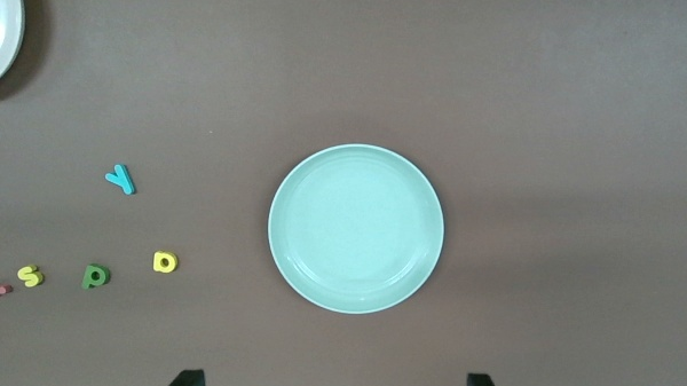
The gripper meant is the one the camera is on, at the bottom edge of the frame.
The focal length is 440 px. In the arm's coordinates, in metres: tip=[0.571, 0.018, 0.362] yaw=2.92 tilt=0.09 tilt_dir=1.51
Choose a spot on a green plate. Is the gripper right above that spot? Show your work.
Green plate: at (355, 213)
Where the gripper would land: (352, 209)
Offset right in the image ≈ 0.004 m
Offset up in the image ≈ -0.004 m
Image right, in the arm's axes = (cos(yaw), sin(yaw)) = (cos(2.92), sin(2.92)) = (-0.976, 0.220)
Image up, in the arm's axes = (-sin(yaw), cos(yaw)) = (-0.220, -0.976)
Move = offset right · image right + offset up · image up = 0.004 · (-0.976, 0.220) + (-0.004) · (-0.220, -0.976) = (-0.003, 0.005) m
Target = tip + move = (0.571, 0.018) + (-0.003, 0.005) = (0.568, 0.023) m
Length of the move = √((-0.003)² + 0.005²) = 0.006 m
Lined up (within 0.02 m)? 0.006 < 0.02, so yes
